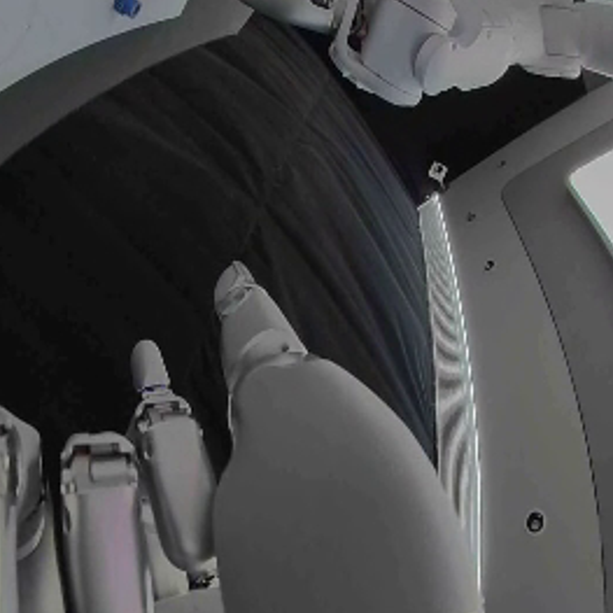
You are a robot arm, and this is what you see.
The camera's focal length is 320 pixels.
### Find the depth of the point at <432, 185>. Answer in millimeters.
It's 3311 mm away.

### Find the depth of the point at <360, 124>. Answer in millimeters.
It's 2662 mm away.

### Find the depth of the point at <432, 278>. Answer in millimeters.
It's 2519 mm away.

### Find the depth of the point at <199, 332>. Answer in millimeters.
It's 614 mm away.

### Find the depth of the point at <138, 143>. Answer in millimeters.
It's 674 mm away.

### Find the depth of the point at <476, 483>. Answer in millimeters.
It's 1308 mm away.

